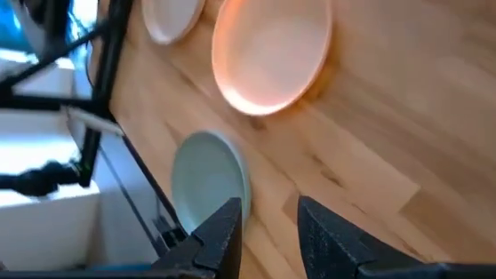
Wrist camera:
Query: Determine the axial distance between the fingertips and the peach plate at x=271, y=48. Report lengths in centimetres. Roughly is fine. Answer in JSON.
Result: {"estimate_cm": 30}
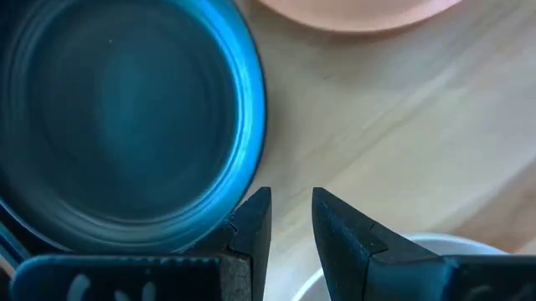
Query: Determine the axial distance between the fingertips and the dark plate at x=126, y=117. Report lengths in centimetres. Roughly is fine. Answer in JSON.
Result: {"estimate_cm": 8}
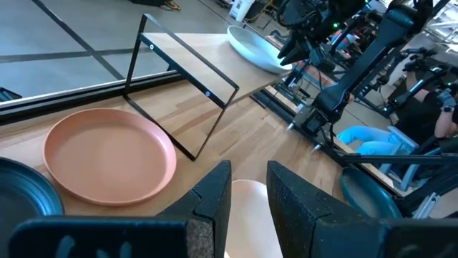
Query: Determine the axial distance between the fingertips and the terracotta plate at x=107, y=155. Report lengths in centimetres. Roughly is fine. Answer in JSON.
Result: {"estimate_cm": 23}
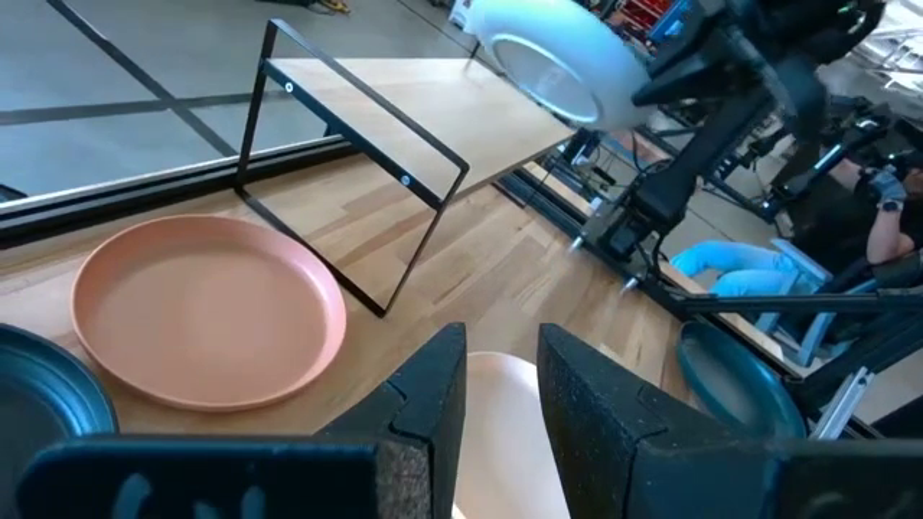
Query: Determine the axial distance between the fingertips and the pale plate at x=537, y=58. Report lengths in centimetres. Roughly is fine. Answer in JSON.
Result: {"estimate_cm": 34}
